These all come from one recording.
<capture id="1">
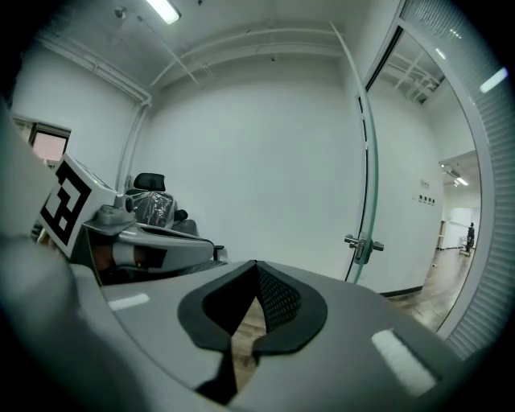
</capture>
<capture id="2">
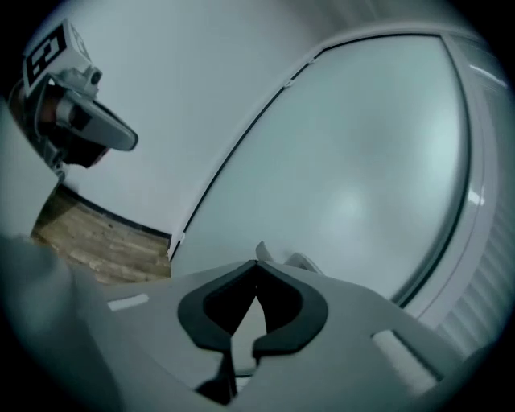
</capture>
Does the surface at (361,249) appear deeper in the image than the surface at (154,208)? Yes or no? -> No.
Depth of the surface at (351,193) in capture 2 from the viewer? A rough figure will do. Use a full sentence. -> The surface at (351,193) in capture 2 sits 164 millimeters from the camera.
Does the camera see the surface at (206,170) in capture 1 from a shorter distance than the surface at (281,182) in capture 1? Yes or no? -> No.
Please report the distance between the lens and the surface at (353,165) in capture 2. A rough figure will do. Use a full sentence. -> The surface at (353,165) in capture 2 lies at roughly 172 millimeters from the camera.
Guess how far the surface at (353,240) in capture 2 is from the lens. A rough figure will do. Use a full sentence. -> From the lens, the surface at (353,240) in capture 2 is about 141 millimeters away.
